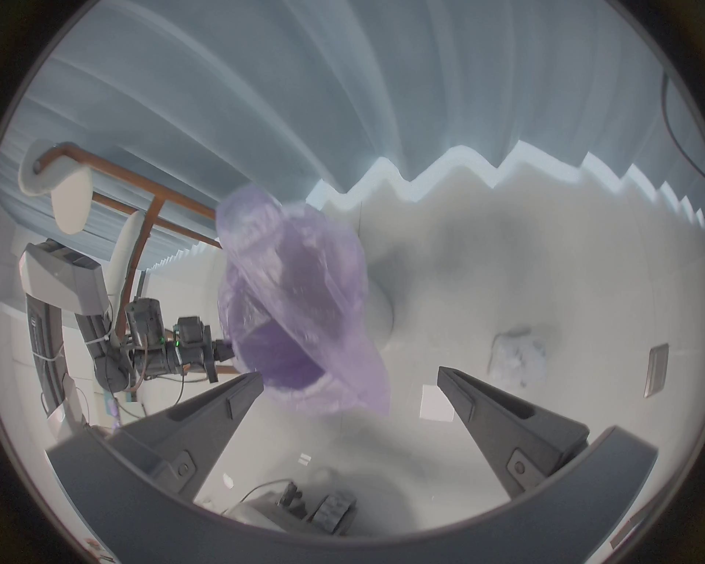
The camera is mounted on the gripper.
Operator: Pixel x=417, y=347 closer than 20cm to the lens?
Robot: No.
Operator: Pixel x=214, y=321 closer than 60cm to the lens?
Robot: No.
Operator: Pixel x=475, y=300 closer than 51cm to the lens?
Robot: Yes.
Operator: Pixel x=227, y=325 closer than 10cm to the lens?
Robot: No.
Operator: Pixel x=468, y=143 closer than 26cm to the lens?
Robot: No.
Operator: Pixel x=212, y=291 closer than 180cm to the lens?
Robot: Yes.
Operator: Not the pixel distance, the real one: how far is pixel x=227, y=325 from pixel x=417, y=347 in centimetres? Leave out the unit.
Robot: 37.0
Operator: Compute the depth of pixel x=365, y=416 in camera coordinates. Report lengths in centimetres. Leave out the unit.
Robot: 37.2
